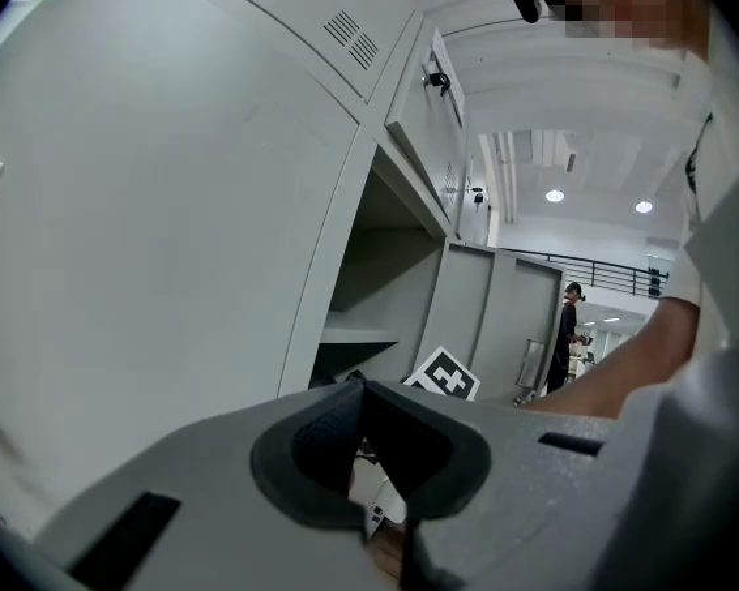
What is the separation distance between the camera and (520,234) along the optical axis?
17.310ft

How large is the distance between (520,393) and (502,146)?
5363 millimetres

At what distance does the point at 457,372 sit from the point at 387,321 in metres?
0.24

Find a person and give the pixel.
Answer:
[568, 334]

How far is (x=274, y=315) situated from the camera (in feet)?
0.42

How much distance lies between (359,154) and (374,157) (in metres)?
0.04

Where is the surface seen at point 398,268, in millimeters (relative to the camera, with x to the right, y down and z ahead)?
(67, -62, 443)

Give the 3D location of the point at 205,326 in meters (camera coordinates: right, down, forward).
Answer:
(-0.095, 0.019, 0.093)

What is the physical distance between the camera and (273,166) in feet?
0.34

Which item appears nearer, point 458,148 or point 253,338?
point 253,338

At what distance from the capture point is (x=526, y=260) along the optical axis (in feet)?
1.05

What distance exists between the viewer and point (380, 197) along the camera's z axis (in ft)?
1.08

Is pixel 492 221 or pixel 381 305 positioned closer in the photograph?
pixel 381 305

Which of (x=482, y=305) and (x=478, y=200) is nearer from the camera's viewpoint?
(x=482, y=305)

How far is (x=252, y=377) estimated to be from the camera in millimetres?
122

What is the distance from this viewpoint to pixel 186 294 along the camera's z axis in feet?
0.27

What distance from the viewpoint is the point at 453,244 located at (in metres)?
0.36

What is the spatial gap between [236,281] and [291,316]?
4.9 centimetres
